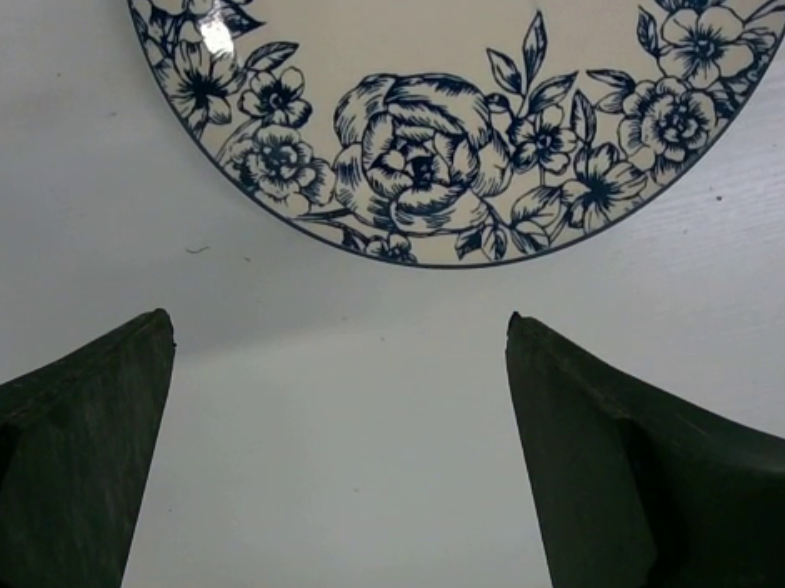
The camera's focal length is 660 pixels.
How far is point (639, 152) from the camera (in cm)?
23.3
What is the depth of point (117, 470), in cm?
11.6
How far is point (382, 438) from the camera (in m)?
0.306
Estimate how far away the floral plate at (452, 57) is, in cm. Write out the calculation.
Real size ≈ 20.6 cm
Edge pixels: (147, 57), (772, 57)
Apparent size = 772 - 147 = 625 px
Distance from the camera = focal length · real size / apparent size = 660 · 20.6 / 625 = 21.8 cm
